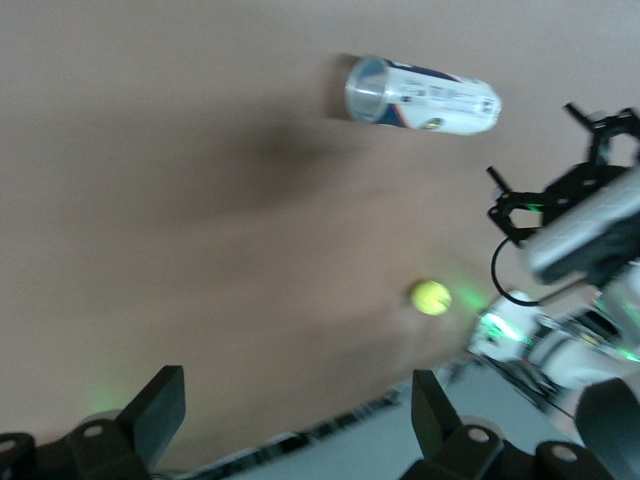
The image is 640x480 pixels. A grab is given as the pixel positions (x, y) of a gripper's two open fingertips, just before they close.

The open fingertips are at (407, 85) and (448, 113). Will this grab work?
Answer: No

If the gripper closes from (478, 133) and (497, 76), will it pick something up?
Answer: No

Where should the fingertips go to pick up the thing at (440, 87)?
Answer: [[418, 134], [440, 62]]

